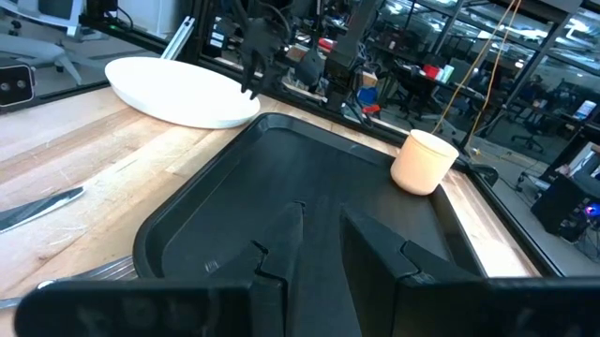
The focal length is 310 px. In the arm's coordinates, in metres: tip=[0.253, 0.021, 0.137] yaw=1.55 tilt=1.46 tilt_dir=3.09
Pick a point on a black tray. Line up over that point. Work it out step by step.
Black tray: pixel (286, 163)
Spot straight below the gripper: below the picture
Gap right in the picture: about 0.010 m
Gap up in the picture: about 0.327 m
Picture right, in the arm's axes = (cos(yaw), sin(yaw)) = (cos(1.55), sin(1.55)) = (0.021, 1.000)
Picture up, in the arm's axes = (-sin(yaw), cos(yaw)) = (-1.000, 0.021)
Move = gap right * picture right + gap up * picture up = 0.010 * (0.021, 1.000) + 0.327 * (-1.000, 0.021) = (-0.327, 0.017) m
Goal = tip + move = (0.253, 0.021) + (-0.327, 0.017) = (-0.074, 0.038) m
Distance to move = sqrt((-0.327)^2 + 0.017^2) = 0.327 m
Lined up before moving (within 0.02 m)? 0.327 >= 0.02, so no
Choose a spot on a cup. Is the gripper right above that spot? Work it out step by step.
Cup: pixel (426, 158)
Spot straight below the gripper: below the picture
Gap right in the picture: about 0.228 m
Gap up in the picture: about 0.360 m
Picture right, in the arm's axes = (cos(yaw), sin(yaw)) = (cos(1.55), sin(1.55)) = (0.021, 1.000)
Picture up, in the arm's axes = (-sin(yaw), cos(yaw)) = (-1.000, 0.021)
Move = gap right * picture right + gap up * picture up = 0.228 * (0.021, 1.000) + 0.360 * (-1.000, 0.021) = (-0.355, 0.236) m
Goal = tip + move = (0.253, 0.021) + (-0.355, 0.236) = (-0.102, 0.257) m
Distance to move = sqrt((-0.355)^2 + 0.236^2) = 0.426 m
Lined up (within 0.02 m)? 0.426 >= 0.02, so no
